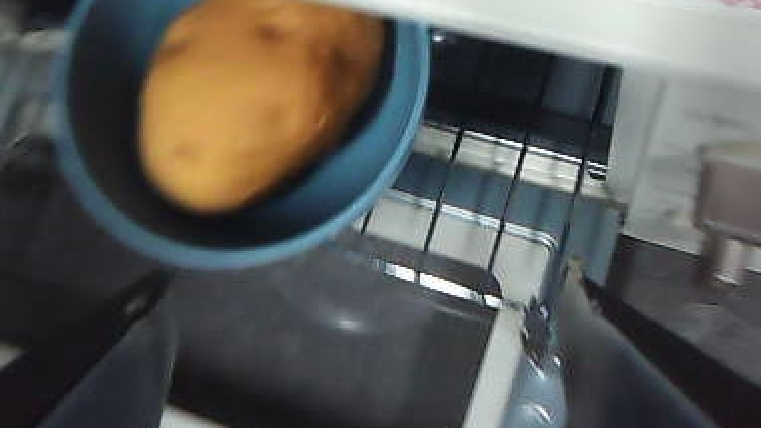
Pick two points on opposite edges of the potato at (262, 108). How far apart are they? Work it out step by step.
Actual span ≈ 5.9 cm
Edge pixels: (147, 77), (343, 130)
Span in pixels = √((343 - 147)² + (130 - 77)²) = 203 px
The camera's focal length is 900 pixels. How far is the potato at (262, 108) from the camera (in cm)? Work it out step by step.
Distance from the camera = focal length · actual span / span in pixels = 900 · 5.9 / 203 = 26.2 cm
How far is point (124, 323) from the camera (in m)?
0.109
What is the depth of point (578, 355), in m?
0.121
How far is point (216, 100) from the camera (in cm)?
24.6
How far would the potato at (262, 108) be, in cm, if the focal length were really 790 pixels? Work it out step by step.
Distance from the camera = focal length · actual span / span in pixels = 790 · 5.9 / 203 = 23.0 cm
